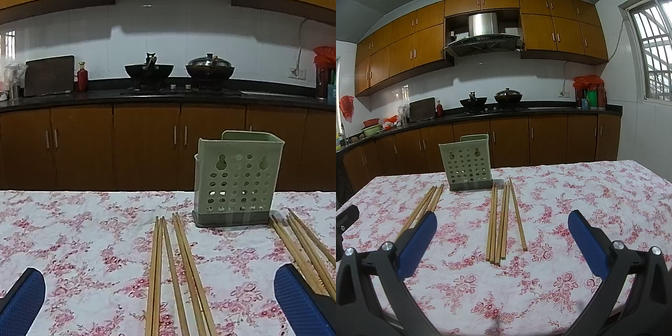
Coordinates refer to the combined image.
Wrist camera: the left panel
Find the real distance, not the image one, between the table at (71, 239) and the dark kitchen counter at (206, 95). 1306mm
Estimate depth: the pale green perforated utensil holder at (240, 180). 414mm
Please identify which of point (243, 314) and point (296, 215) is nearest the camera. point (243, 314)
